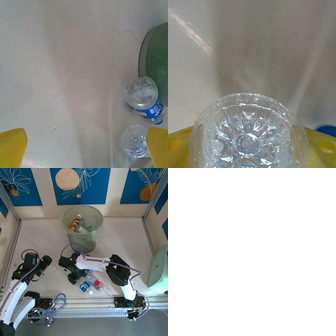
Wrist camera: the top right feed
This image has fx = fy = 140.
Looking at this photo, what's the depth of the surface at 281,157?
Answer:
7.3 centimetres
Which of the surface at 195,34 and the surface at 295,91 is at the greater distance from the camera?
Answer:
the surface at 295,91
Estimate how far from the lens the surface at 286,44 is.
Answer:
9.6 centimetres
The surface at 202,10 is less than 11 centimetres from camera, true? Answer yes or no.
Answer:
yes
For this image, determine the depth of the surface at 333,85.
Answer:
11.2 centimetres
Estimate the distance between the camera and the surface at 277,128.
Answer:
7.9 centimetres
